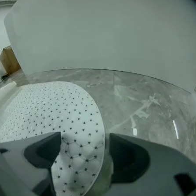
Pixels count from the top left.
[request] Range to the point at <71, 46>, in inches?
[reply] ~9.4 inches.
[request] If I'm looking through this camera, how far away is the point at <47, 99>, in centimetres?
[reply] ~15.2 centimetres.
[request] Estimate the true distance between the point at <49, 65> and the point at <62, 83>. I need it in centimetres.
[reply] ~23.2 centimetres.
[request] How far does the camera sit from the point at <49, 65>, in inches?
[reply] ~12.0 inches.
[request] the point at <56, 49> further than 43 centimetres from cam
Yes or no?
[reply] No.
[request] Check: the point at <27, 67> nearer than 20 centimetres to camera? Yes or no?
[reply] No.
